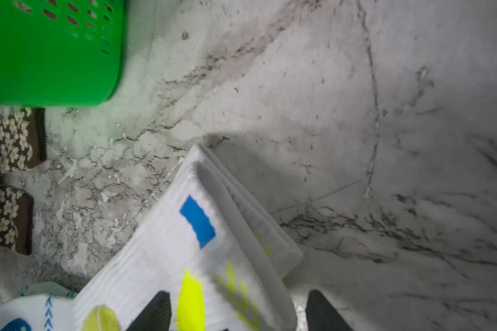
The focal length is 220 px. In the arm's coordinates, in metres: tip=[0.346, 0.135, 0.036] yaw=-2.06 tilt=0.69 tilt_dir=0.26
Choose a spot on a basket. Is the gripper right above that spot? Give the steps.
Basket: pixel (25, 47)
Where the gripper would land: (239, 305)
Error right in the picture ≈ -0.119 m
Error up in the picture ≈ 0.120 m
Picture right, in the arm's axes = (cos(yaw), sin(yaw)) = (cos(-2.06), sin(-2.06)) = (-0.470, -0.883)
Picture up, in the arm's axes = (-sin(yaw), cos(yaw)) = (0.883, -0.470)
Move = error right × picture right + error up × picture up = -0.119 × (-0.470, -0.883) + 0.120 × (0.883, -0.470) = (0.162, 0.049) m
New position = tip + move = (0.346, 0.135) + (0.162, 0.049) = (0.508, 0.184) m
Distance to move = √(0.162² + 0.049²) = 0.169 m
Lined up (within 0.02 m)? 0.169 ≥ 0.02, so no
